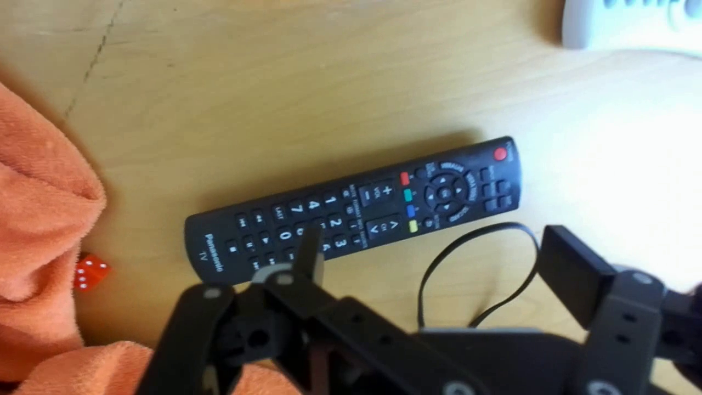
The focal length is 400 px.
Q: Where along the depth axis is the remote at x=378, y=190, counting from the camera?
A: 24.2 cm.
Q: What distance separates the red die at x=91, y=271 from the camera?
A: 25.1 cm.
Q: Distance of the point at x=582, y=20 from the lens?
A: 23.4 cm.
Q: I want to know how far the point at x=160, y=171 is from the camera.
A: 24.9 cm.
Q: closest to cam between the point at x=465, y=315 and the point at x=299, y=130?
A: The point at x=299, y=130.
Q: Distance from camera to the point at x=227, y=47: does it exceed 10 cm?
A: Yep.
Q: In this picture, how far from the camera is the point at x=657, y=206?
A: 31.3 cm.
